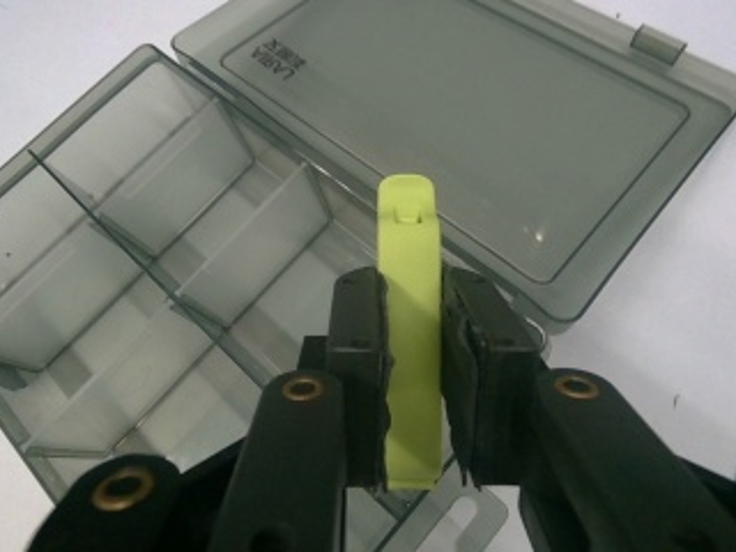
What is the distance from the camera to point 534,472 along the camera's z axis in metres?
0.070

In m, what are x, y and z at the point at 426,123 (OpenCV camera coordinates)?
(0.025, -0.064, 0.209)

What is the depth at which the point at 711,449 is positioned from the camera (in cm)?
16.0

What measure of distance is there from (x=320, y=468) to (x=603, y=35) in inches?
8.99

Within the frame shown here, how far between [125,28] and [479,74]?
19.5cm

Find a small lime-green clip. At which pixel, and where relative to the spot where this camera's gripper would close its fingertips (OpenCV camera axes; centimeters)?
[410, 334], offset (-0.1, 0.4, -2.4)

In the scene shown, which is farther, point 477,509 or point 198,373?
point 198,373

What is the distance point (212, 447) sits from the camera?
18.1cm

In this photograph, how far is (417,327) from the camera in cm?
8.8

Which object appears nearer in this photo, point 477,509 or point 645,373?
point 477,509

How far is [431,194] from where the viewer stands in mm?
96

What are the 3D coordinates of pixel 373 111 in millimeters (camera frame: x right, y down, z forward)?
(2, -70, 213)

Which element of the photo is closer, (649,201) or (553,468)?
(553,468)

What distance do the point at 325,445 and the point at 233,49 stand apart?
0.217 m

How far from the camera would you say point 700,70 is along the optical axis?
19.9 centimetres

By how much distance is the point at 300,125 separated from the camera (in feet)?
0.693

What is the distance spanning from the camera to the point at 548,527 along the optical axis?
63mm
